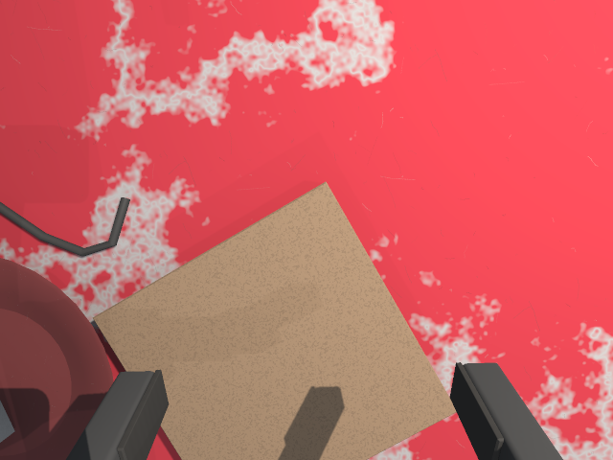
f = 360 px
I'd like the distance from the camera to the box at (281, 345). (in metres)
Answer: 0.207
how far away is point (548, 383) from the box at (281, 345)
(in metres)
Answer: 0.170
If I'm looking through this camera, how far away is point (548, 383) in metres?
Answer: 0.227
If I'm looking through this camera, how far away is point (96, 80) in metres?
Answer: 0.219
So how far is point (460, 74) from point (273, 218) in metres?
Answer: 0.139
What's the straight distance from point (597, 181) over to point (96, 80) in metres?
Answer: 0.307
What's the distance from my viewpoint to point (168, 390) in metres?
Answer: 0.211
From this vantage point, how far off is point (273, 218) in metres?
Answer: 0.202
